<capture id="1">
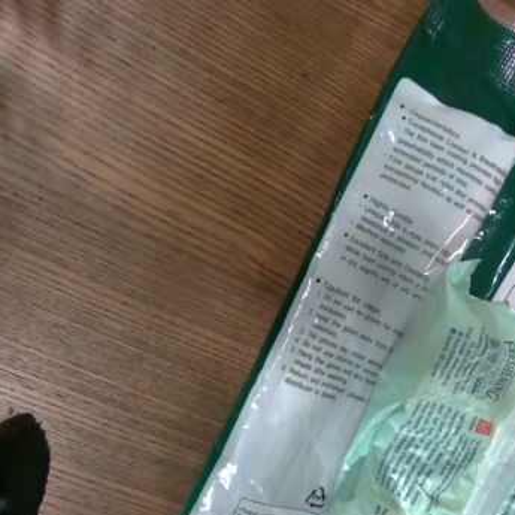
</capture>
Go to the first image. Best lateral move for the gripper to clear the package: left.
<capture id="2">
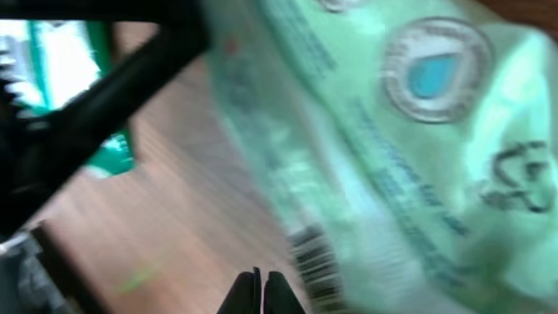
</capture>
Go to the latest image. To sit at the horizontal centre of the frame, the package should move left.
